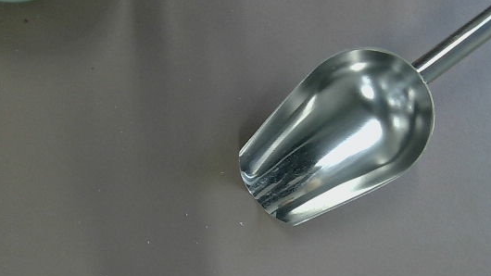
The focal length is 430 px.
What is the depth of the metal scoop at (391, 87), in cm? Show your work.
Physical size ≈ 7.7 cm
Endpoints: (357, 49), (431, 132)
Size in pixels = √((431 − 357)² + (132 − 49)²) = 111 px
Distance from the camera = focal length × physical size / size in pixels = 430 × 7.7 / 111 = 29.8 cm
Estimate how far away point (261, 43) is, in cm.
33.8
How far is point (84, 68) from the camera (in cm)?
33.9
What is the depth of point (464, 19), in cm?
33.6
